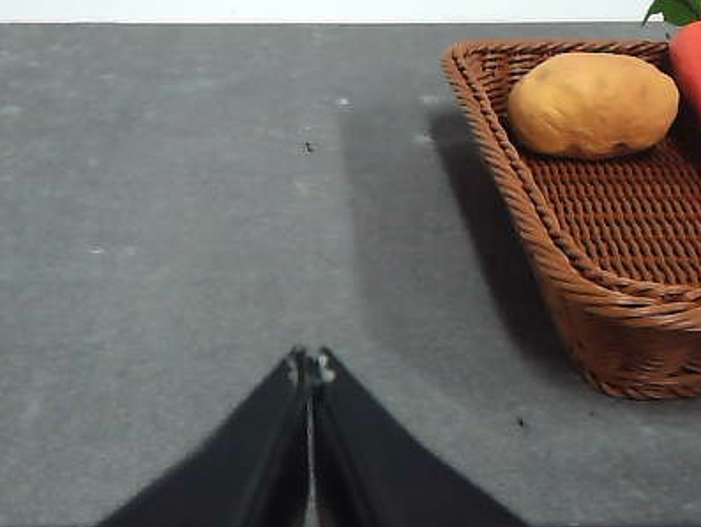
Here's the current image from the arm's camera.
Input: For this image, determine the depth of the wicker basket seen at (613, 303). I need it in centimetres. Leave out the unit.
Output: 27.5
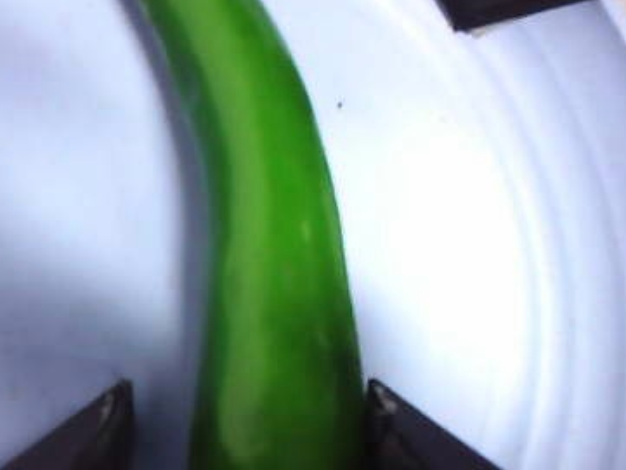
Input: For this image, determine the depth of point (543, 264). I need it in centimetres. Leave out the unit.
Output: 18.5
